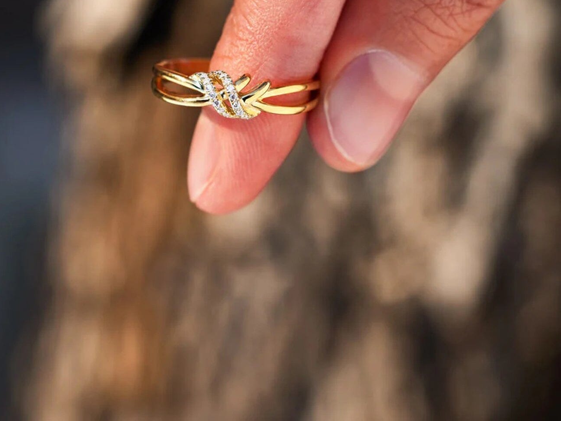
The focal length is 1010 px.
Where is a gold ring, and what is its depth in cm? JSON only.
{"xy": [225, 90], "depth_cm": 12.3}
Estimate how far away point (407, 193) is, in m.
0.157
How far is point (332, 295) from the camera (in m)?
0.163
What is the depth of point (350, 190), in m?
0.161
